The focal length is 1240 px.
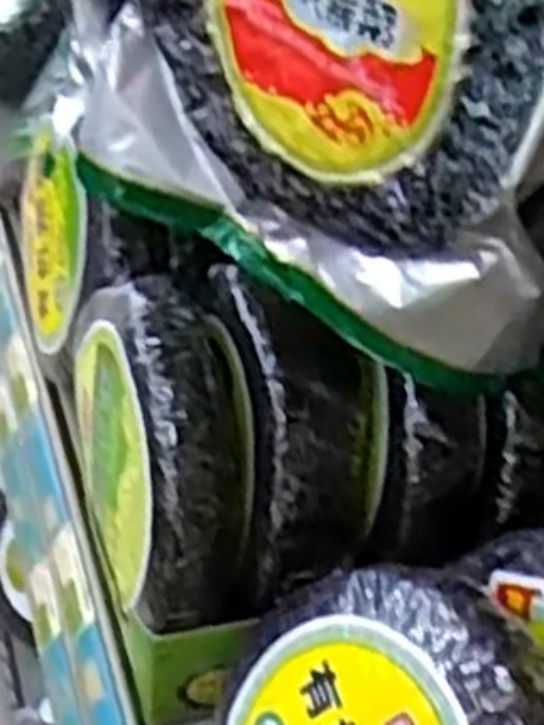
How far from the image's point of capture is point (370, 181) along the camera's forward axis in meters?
0.509

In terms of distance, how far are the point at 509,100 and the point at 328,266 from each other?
0.139 metres

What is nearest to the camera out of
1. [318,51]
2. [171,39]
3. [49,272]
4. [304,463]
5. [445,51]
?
[445,51]

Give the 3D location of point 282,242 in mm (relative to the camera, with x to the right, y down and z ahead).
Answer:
(5, -56, 580)

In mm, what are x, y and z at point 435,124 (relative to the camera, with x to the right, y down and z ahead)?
(62, -91, 474)

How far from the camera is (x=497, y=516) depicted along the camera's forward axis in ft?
2.109

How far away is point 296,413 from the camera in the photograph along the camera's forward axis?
61.9cm

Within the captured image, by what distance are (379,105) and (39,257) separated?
404mm

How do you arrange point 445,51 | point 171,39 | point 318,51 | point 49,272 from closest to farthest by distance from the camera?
1. point 445,51
2. point 318,51
3. point 171,39
4. point 49,272

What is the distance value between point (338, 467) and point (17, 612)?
737 mm

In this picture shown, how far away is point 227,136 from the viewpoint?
0.556m

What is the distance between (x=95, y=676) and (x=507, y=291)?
38.3 cm

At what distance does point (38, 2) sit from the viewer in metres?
1.049

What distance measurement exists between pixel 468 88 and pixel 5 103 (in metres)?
0.756

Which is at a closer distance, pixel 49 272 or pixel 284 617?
pixel 284 617

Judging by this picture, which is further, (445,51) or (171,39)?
(171,39)

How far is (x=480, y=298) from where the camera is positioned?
1.708 ft

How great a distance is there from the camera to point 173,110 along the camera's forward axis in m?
0.578

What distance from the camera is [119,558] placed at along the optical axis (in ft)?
2.183

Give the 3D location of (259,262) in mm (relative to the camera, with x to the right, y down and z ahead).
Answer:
(-6, -47, 593)

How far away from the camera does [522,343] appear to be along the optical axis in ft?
1.676

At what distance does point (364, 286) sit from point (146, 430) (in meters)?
0.137

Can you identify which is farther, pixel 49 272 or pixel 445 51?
pixel 49 272
